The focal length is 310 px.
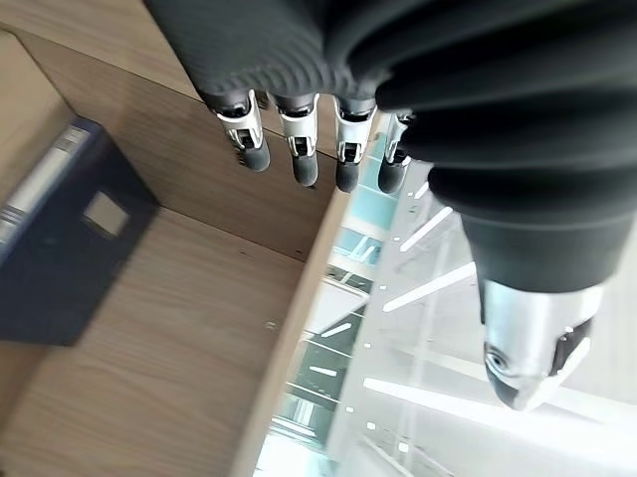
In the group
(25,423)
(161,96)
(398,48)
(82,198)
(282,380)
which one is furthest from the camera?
(25,423)

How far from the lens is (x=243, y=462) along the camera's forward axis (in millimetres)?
236

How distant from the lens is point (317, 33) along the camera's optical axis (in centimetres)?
6.2

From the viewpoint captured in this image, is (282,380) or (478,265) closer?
(478,265)

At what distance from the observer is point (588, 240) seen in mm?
64

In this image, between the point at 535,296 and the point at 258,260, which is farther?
the point at 258,260

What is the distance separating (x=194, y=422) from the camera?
0.521 m

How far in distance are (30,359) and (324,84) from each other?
60.4 cm

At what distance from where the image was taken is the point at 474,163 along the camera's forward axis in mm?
61

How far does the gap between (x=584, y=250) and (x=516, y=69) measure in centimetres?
4.5

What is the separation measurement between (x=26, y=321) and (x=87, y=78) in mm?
302

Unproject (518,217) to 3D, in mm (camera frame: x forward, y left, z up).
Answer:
(62, -38, 8)

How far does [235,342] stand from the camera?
1.857 feet

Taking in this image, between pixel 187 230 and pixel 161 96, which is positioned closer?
pixel 161 96

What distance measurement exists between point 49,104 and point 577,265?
494mm

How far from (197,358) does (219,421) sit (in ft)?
0.369

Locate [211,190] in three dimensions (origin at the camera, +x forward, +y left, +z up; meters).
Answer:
(0.475, 0.173, 0.100)

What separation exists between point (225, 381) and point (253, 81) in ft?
1.819

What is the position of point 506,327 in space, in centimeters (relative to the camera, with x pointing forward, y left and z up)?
(10.6, -6.1, -2.4)

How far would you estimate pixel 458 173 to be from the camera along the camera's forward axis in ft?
0.232

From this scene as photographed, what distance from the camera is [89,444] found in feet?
1.628

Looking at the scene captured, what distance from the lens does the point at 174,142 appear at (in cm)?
39.1

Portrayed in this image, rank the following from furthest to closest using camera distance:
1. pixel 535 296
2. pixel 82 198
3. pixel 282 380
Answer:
pixel 82 198 → pixel 282 380 → pixel 535 296
